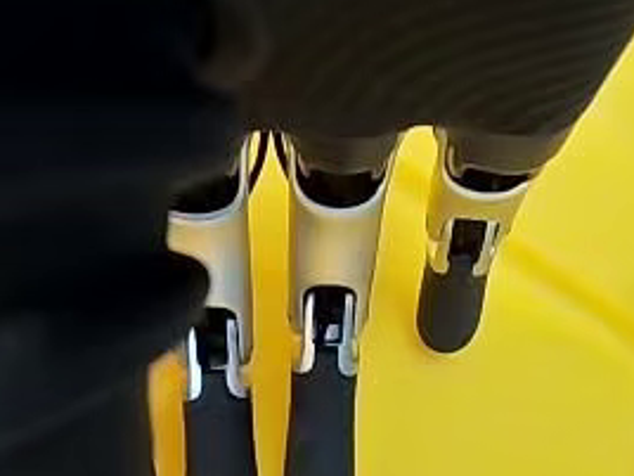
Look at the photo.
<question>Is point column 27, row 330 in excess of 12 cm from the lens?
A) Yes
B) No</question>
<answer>B</answer>
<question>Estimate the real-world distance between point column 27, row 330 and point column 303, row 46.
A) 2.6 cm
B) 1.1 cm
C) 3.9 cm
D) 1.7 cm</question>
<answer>C</answer>
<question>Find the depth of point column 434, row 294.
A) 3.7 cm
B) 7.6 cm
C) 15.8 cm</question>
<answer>C</answer>
